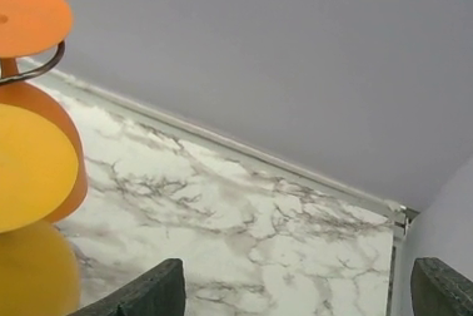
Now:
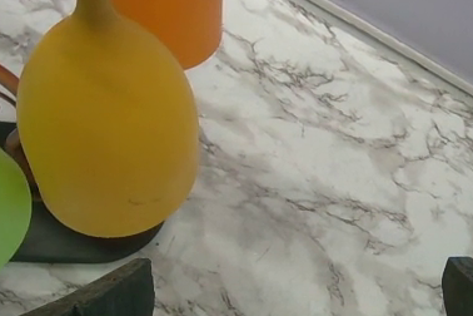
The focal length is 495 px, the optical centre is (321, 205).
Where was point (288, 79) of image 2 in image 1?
[148, 191]
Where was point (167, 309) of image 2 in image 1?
out of view
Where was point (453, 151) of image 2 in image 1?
[294, 225]
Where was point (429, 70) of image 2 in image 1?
[267, 162]
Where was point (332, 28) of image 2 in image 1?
[180, 141]
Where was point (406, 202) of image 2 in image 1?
[262, 275]
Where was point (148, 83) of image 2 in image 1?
[41, 253]
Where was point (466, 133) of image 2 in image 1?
[303, 209]
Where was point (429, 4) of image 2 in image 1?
[256, 113]
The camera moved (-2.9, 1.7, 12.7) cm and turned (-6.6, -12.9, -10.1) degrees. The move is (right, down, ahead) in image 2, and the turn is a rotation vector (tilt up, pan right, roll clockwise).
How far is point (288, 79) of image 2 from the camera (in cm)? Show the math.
In image 1: (148, 191)
Lens distortion: small
Corrected for the turn = (148, 191) rotated by (6.6, 12.9, 10.1) degrees = (274, 116)
Parallax in y = 116 − 79 = 37 px
Pixels from centre = 116 − 205 = -89 px
Depth = (focal length × move down − pixels from centre × move ahead) ÷ parallax = (495 × 1.7 − (-89) × 12.7) ÷ 37 = (841.5 − (-1130.3)) ÷ 37 = 1971.8 ÷ 37 = 53.3 cm
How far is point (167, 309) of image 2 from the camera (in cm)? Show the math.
In image 1: out of view, so can't triangulate
Depth by eye ≈ 41.3 cm
